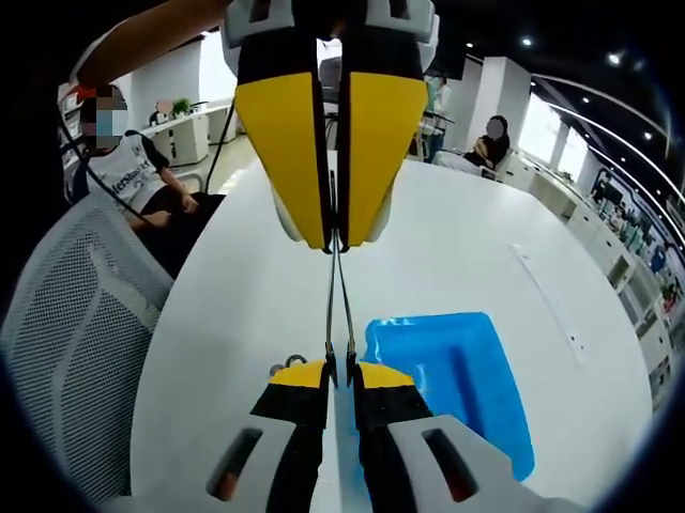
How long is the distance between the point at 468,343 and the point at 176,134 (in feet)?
12.589

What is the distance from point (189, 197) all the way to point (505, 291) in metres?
0.994

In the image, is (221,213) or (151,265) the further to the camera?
(221,213)

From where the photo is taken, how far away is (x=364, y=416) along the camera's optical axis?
0.063 meters

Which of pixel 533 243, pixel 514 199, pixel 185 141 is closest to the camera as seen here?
pixel 533 243

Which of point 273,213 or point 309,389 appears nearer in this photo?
point 309,389

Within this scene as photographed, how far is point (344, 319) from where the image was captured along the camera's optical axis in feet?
0.744

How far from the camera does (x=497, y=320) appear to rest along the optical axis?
24.2 centimetres

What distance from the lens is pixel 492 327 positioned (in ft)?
0.553

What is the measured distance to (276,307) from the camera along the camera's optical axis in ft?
0.745

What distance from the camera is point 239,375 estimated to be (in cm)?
16.6

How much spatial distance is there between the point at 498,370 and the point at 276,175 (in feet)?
0.699

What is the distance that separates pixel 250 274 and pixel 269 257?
0.036 metres

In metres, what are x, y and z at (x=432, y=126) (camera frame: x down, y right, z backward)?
(-1.381, 0.897, -1.895)

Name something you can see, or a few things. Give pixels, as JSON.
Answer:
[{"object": "tweezers", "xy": [330, 304]}]

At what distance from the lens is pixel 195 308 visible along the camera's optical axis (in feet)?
0.679

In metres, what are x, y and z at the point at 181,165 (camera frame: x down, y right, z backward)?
(-1.479, -2.508, -2.570)

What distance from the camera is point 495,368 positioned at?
0.498ft
